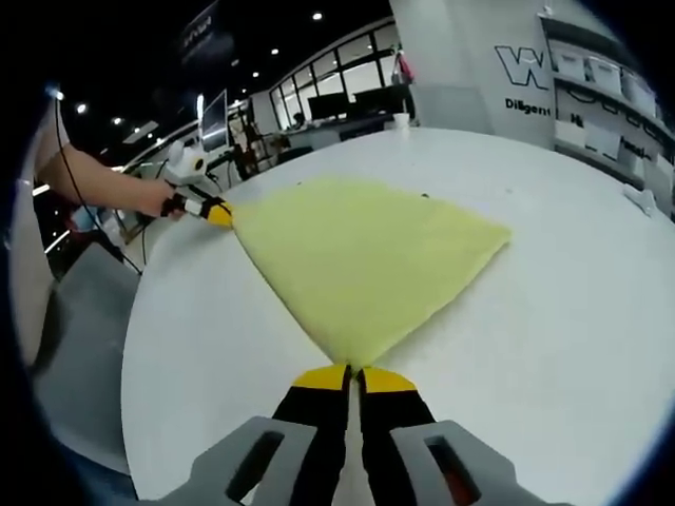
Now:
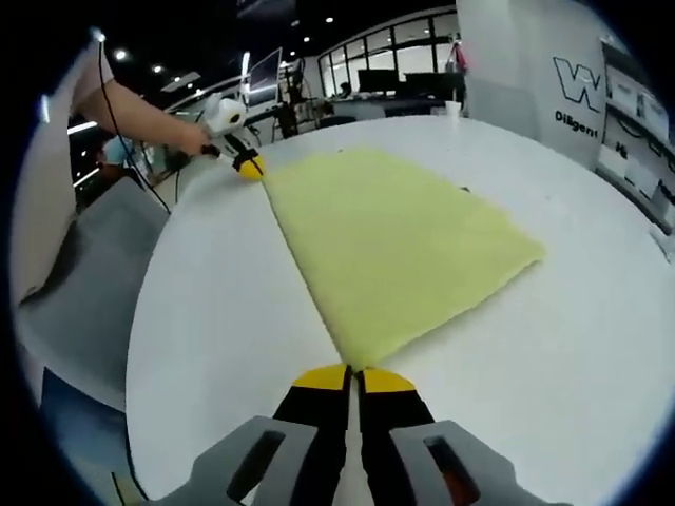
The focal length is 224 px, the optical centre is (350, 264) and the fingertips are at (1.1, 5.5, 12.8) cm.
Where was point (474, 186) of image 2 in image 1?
[432, 191]
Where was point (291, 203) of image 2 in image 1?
[261, 239]
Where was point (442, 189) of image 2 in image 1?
[402, 199]
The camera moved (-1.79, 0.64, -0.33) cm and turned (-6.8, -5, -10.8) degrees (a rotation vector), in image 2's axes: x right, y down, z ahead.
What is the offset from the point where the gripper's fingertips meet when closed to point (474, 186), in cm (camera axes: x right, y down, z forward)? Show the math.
Match in image 1: (432, 191)
Lens distortion: too large to triangulate
Estimated depth: about 26.6 cm
Right of the camera: about 17.4 cm
Down from the camera: about -11.1 cm
From the fingertips = (right, down, depth) - fingertips = (17.4, -11.1, 26.6) - (1.1, 5.5, 12.8) = (16.3, -16.6, 13.8) cm
Would closing now pinch that exact spot? no
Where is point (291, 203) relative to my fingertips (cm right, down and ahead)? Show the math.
Match in image 1: (261, 239)
Lens distortion: too large to triangulate
Estimated depth: about 27.7 cm
Right of the camera: about -7.6 cm
Down from the camera: about -7.9 cm
From the fingertips = (right, down, depth) - fingertips = (-7.6, -7.9, 27.7) - (1.1, 5.5, 12.8) = (-8.7, -13.4, 14.9) cm
Would closing now pinch that exact spot? no
